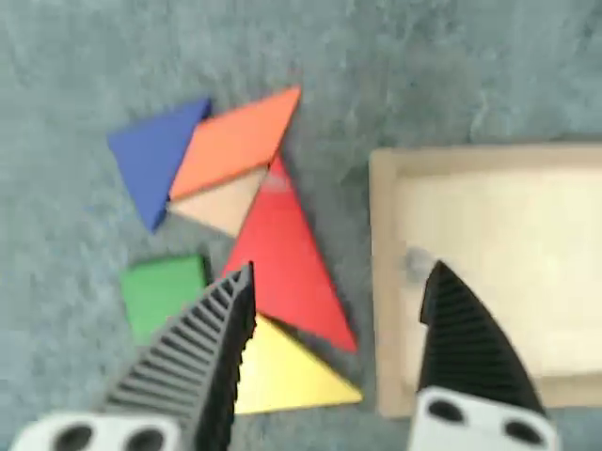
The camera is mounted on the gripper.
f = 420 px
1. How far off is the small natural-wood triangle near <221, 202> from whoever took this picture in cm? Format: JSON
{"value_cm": 18.8}
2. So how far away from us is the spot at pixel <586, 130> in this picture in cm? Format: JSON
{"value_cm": 20.3}
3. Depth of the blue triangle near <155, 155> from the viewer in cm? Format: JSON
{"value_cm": 18.5}
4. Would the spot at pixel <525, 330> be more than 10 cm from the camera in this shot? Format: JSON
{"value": true}
